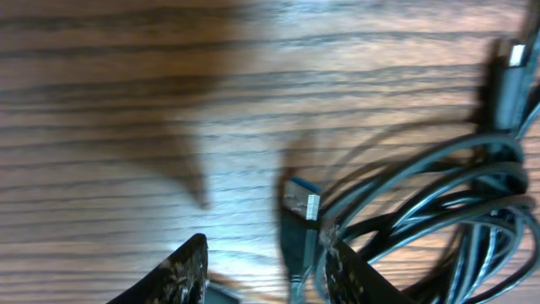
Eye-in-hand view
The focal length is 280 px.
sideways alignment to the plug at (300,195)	Right 1.2 cm.
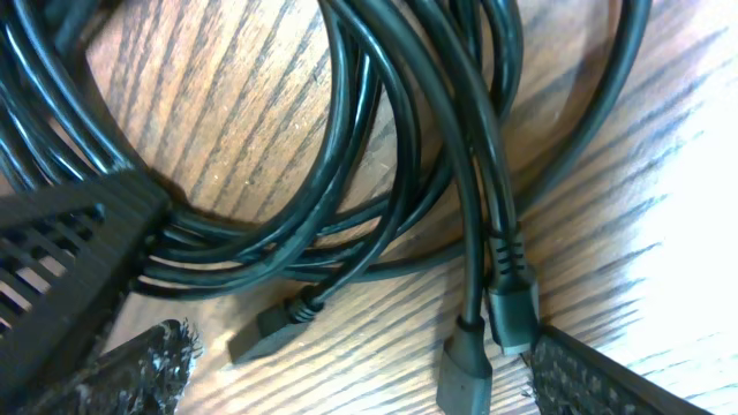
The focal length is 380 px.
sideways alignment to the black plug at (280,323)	Left 2.7 cm.
